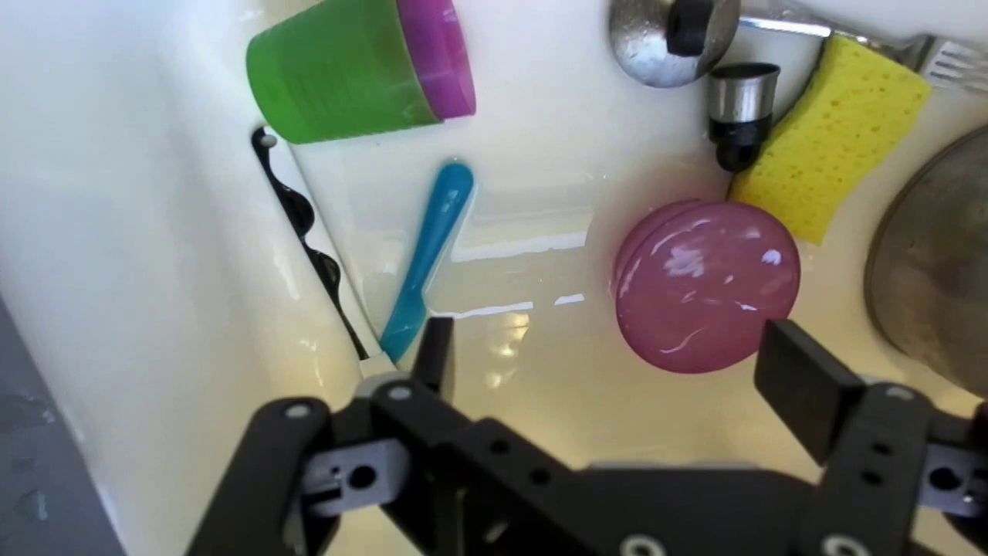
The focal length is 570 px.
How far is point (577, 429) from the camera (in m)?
0.449
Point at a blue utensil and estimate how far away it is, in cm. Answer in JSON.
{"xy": [428, 255], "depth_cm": 37.5}
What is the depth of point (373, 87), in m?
0.268
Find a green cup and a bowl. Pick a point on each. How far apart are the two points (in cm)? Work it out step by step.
Green cup: pixel (343, 74), depth ≈ 26.7 cm
Bowl: pixel (705, 286), depth ≈ 35.4 cm
Offset in the image plane ≈ 22.7 cm
Depth offset = 35.4 - 26.7 = 8.7 cm
Straight-line distance = √(offset in the image plane² + depth offset²) = √(22.7² + 8.7²) = 24.3 cm
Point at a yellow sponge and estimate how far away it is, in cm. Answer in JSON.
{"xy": [834, 139], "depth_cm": 35.3}
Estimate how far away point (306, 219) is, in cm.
35.4
